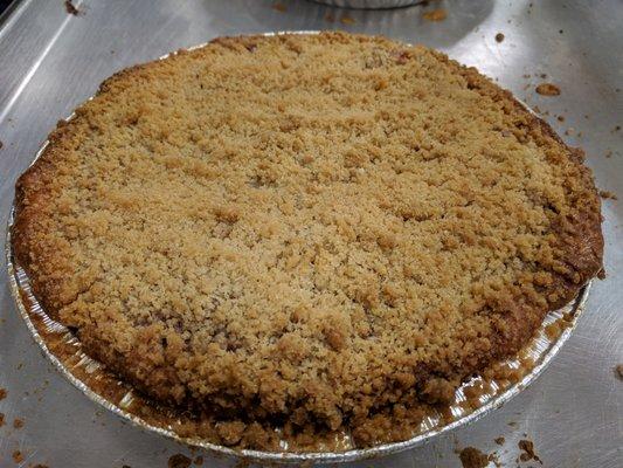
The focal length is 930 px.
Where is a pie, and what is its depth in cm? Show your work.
Pixel: (306, 229)
Edge pixels: (16, 229), (596, 225)
Size in pixels = √((596 − 16)² + (229 − 225)²) = 580 px
Actual size ≈ 24.2 cm
Depth = focal length × actual size ÷ size in pixels = 930 × 24.2 ÷ 580 = 38.8 cm
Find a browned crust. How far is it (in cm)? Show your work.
Pixel: (423, 379)
Edge pixels: (16, 257), (601, 262)
Size in pixels = √((601 − 16)² + (262 − 257)²) = 585 px
Actual size ≈ 23.8 cm
Depth = focal length × actual size ÷ size in pixels = 930 × 23.8 ÷ 585 = 37.8 cm
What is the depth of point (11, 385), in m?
0.408
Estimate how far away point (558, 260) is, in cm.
38.0
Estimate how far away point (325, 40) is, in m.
0.467
